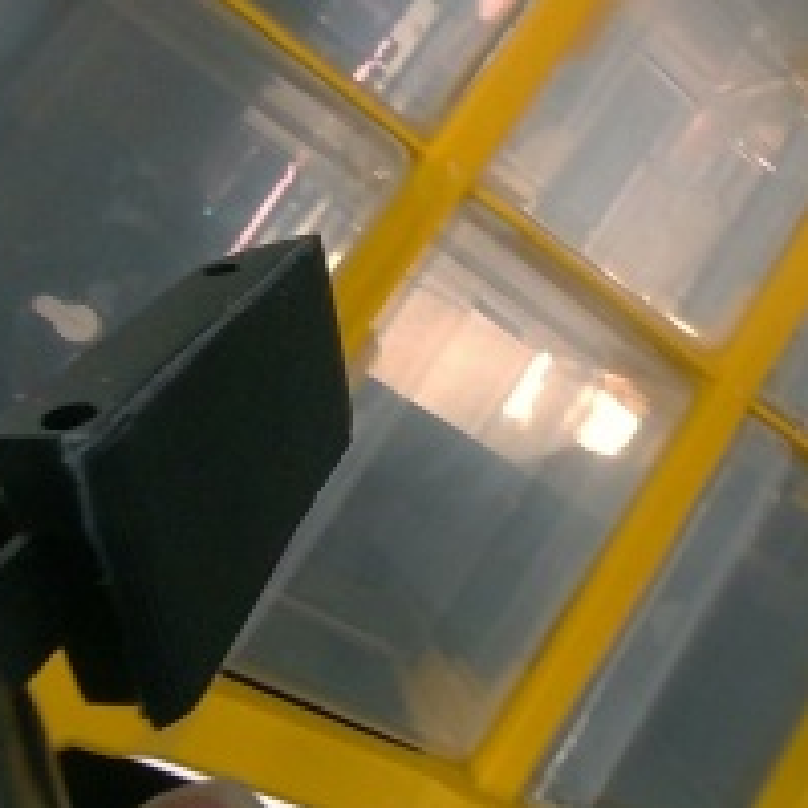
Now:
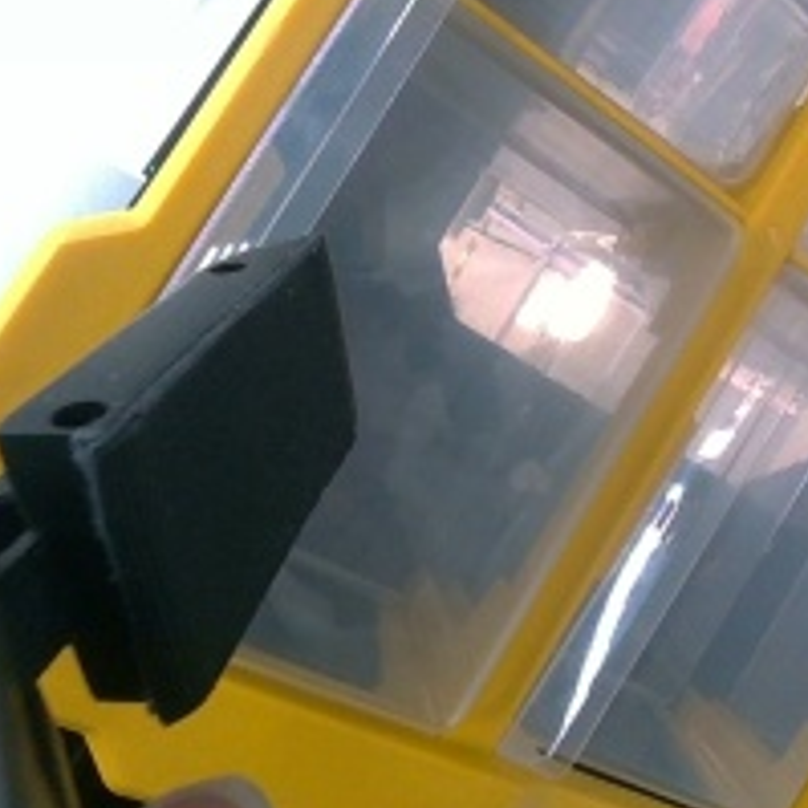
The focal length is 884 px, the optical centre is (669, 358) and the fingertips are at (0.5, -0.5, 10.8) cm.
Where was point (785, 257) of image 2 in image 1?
[466, 190]
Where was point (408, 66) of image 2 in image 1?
out of view
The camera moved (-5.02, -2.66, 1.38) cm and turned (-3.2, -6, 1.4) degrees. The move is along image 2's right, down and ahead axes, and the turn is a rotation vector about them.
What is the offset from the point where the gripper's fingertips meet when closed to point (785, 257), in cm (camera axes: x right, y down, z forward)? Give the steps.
Match in image 1: (466, 190)
Lens distortion: small
With the camera's turn undone = (466, 190) rotated by (3.2, 6, -1.4) degrees = (555, 146)
Shift in x = 555 - 785 = -230 px
Pixels from centre = 555 - 669 = -114 px
Depth = (focal length · move right - pixels from centre · move ahead) / shift = (884 · (-5.02) - (-114) · 1.38) / (-230) = (-4437.68 - (-157.32)) / (-230) = -4280.36 / (-230) = 18.6 cm
Right of the camera = (x - centre x) · depth / focal length = (785 - 669) · 18.6 / 884 = 2.4 cm
Down from the camera = (y - centre y) · depth / focal length = (257 - 358) · 18.6 / 884 = -2.1 cm
From the fingertips = (right, down, depth) - fingertips = (2.4, -2.1, 18.6) - (0.5, -0.5, 10.8) = (1.9, -1.6, 7.8) cm
If I closed now, would that point be between the fingertips? no
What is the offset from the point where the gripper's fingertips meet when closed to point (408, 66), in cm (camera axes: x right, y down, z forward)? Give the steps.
Match in image 1: out of view, so can't triangulate
Depth by eye ≈ 13.9 cm
Right of the camera = (x - centre x) · depth / focal length = (408 - 669) · 13.9 / 884 = -4.1 cm
Down from the camera = (y - centre y) · depth / focal length = (66 - 358) · 13.9 / 884 = -4.6 cm
From the fingertips = (right, down, depth) - fingertips = (-4.1, -4.6, 13.9) - (0.5, -0.5, 10.8) = (-4.6, -4.1, 3.1) cm
If I closed now, would that point be between the fingertips? no
